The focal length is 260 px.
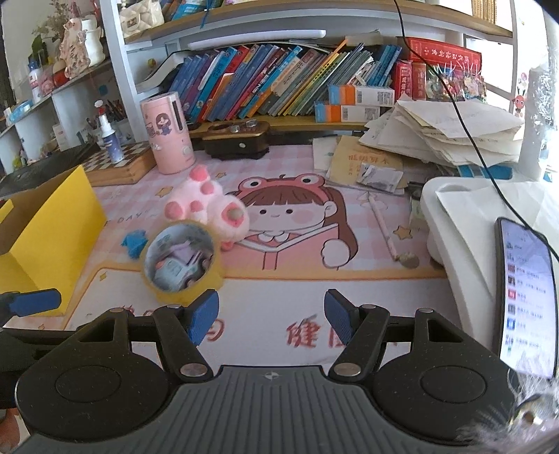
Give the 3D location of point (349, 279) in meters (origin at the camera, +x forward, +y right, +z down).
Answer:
(0.256, 0.081, 0.049)

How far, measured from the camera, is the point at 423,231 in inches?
11.43

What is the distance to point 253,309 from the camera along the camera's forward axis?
0.245m

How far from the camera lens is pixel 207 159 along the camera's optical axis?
529 mm

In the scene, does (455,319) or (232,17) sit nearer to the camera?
(455,319)

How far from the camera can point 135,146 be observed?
0.556 metres

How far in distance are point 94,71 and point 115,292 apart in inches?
29.44

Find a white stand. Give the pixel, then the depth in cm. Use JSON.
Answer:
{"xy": [447, 249], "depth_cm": 18.9}

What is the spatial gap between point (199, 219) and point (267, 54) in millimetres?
444

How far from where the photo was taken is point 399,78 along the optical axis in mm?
453

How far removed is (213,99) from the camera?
57.5 cm

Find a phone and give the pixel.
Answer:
(526,290)

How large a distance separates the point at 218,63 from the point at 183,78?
10.3 centimetres

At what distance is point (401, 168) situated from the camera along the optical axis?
15.58 inches

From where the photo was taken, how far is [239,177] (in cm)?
44.7

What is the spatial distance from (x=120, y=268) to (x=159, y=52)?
697mm

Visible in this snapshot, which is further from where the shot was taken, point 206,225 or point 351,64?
point 351,64

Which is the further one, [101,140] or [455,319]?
[101,140]

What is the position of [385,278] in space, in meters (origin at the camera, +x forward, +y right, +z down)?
(0.249, 0.119, 0.049)
